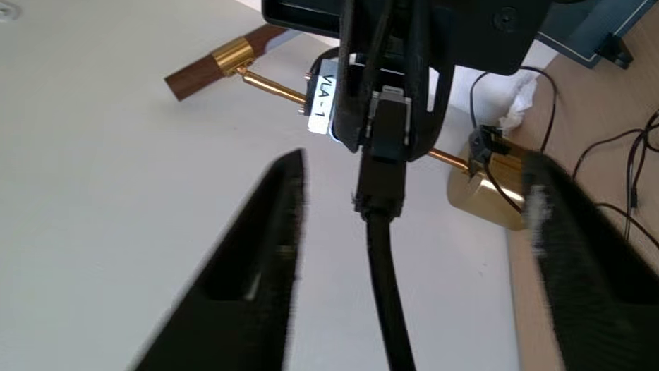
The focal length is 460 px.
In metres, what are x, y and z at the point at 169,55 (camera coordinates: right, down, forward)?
(-0.208, -0.172, 0.629)

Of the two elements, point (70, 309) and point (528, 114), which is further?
point (528, 114)

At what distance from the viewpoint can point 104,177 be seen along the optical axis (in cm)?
48.9

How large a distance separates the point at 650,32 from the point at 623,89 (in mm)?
75

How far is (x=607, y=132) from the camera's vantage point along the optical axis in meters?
0.525

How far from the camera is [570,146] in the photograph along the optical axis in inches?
23.14

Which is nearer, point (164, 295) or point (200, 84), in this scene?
point (164, 295)

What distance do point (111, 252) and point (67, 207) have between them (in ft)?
0.202

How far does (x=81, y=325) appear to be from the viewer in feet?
1.304

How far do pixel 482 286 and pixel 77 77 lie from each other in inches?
21.43

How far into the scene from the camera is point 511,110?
74.6cm

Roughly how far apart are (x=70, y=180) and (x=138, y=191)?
0.200ft

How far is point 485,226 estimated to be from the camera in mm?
646

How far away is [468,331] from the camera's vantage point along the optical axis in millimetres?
523

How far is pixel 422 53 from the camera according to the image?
141mm

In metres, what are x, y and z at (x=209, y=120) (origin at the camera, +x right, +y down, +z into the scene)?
(-0.146, -0.080, 0.586)

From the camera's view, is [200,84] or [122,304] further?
[200,84]
